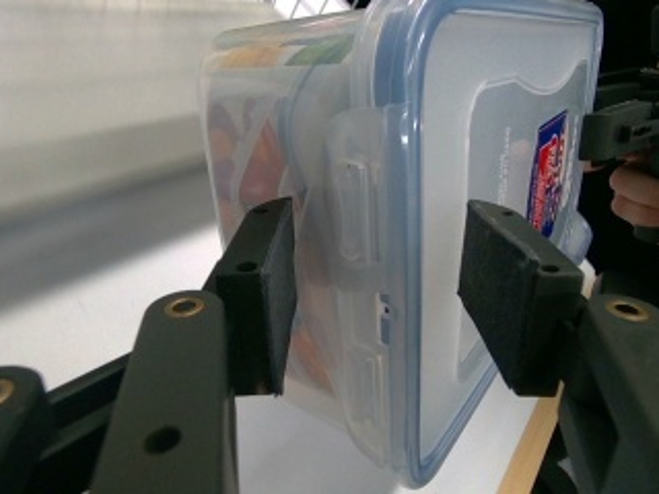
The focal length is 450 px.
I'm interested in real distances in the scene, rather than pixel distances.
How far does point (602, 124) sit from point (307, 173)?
163 millimetres

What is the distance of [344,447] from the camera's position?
231 mm

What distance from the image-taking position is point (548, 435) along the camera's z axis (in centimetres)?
31.6

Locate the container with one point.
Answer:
(429, 155)

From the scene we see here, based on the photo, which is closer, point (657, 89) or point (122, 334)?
point (122, 334)

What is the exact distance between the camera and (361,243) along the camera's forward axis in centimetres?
10.9

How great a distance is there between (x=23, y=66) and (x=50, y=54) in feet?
0.066

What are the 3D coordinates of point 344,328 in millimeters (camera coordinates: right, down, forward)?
(5, 23, 128)

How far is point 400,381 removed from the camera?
12.1 cm

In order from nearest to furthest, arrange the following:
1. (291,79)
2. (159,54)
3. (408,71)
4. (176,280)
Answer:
1. (408,71)
2. (291,79)
3. (176,280)
4. (159,54)

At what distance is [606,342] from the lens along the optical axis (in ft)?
0.212

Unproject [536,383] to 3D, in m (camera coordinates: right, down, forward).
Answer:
(0.040, 0.026, 0.084)

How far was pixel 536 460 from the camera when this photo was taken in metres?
0.297

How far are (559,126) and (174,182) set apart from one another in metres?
0.215

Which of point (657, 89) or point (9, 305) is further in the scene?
point (657, 89)

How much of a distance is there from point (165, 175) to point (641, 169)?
0.295 metres

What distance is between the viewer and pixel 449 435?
15.9 cm

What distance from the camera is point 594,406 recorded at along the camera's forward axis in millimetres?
71

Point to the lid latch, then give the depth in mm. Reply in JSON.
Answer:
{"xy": [351, 217], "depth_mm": 108}
